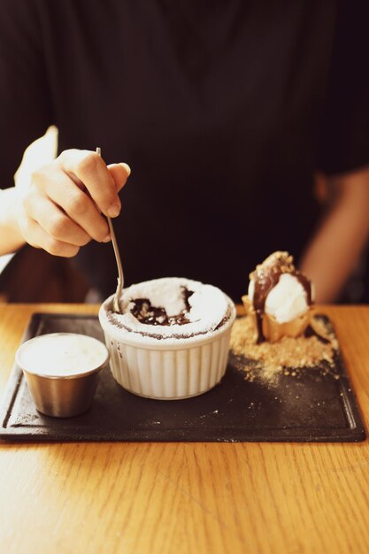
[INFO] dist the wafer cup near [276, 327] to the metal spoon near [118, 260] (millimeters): 136
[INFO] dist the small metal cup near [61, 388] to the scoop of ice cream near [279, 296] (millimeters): 183
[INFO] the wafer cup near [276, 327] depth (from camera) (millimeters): 676
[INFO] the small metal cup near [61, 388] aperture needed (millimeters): 56
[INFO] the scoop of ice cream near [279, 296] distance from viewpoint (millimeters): 672
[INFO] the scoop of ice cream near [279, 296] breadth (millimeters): 50
